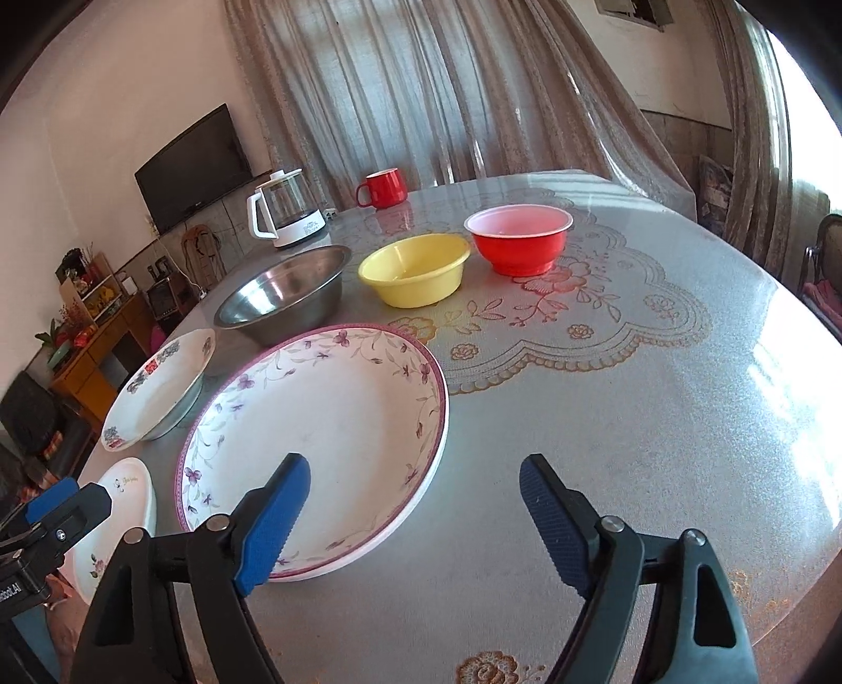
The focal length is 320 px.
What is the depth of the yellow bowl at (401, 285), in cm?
28.9
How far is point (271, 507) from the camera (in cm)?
7.6
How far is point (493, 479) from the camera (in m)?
0.162
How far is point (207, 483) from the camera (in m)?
0.192
